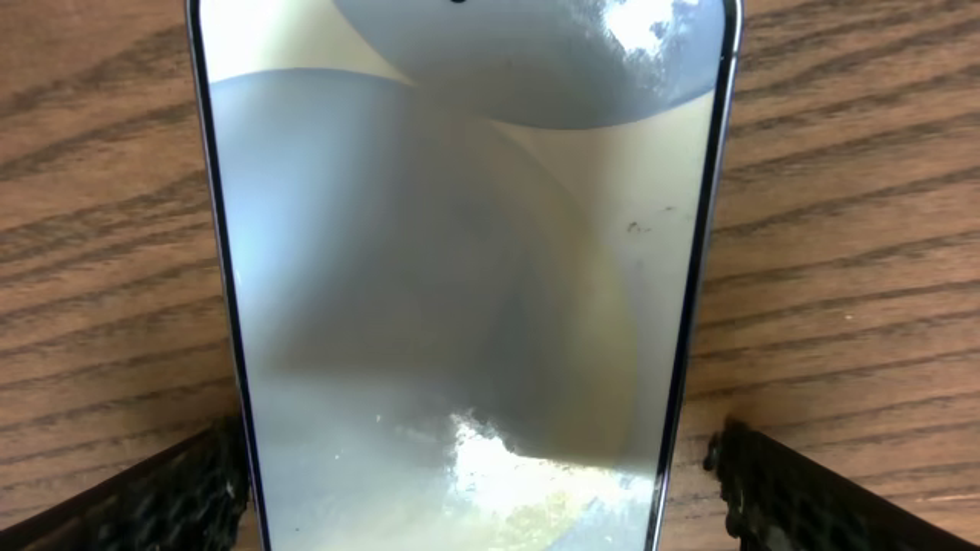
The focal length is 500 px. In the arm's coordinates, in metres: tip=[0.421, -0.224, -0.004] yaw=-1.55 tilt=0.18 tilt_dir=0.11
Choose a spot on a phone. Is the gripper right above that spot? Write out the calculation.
Phone: at (464, 144)
Where the gripper would land: (486, 452)
Gap right in the image ≈ -0.003 m
Gap up in the image ≈ 0.056 m
Image right, in the arm's axes = (cos(yaw), sin(yaw)) = (cos(-1.55), sin(-1.55)) = (0.021, -1.000)
Image up, in the arm's axes = (-sin(yaw), cos(yaw)) = (1.000, 0.021)
Move = gap right × image right + gap up × image up = -0.003 × (0.021, -1.000) + 0.056 × (1.000, 0.021) = (0.056, 0.004) m
Target = tip + move = (0.421, -0.224) + (0.056, 0.004) = (0.477, -0.220) m
Distance to move = √(0.056² + 0.004²) = 0.056 m
Lined up (within 0.02 m)? 0.056 ≥ 0.02, so no
